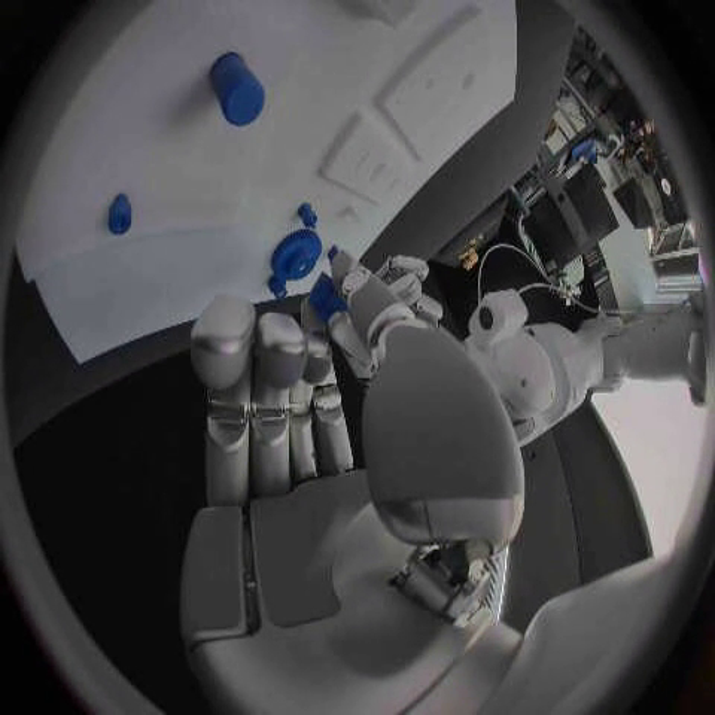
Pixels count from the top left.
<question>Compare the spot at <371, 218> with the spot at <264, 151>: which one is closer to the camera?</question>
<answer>The spot at <264, 151> is closest.</answer>
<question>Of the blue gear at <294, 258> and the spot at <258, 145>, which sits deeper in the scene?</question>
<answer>It's the blue gear at <294, 258>.</answer>
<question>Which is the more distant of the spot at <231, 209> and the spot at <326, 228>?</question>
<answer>The more distant is the spot at <326, 228>.</answer>
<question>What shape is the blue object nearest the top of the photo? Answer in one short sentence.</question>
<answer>It is a cylinder.</answer>
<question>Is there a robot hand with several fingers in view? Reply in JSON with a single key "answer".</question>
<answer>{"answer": "yes"}</answer>
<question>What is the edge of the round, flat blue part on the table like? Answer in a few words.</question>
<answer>Ridged with small teeth</answer>
